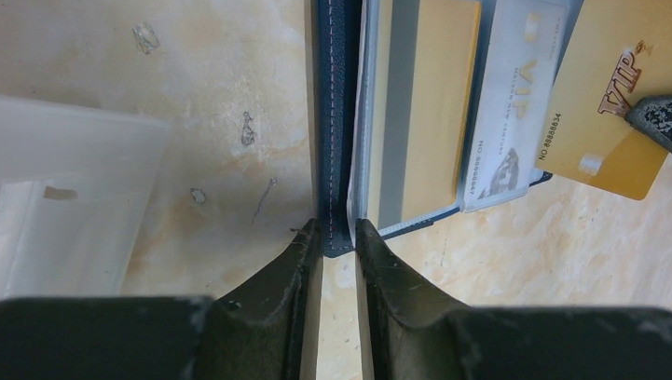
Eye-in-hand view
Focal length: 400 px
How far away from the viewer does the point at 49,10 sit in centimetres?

9.2 cm

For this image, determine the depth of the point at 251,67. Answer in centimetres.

12.2 cm

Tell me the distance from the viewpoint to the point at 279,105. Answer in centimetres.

13.1 cm

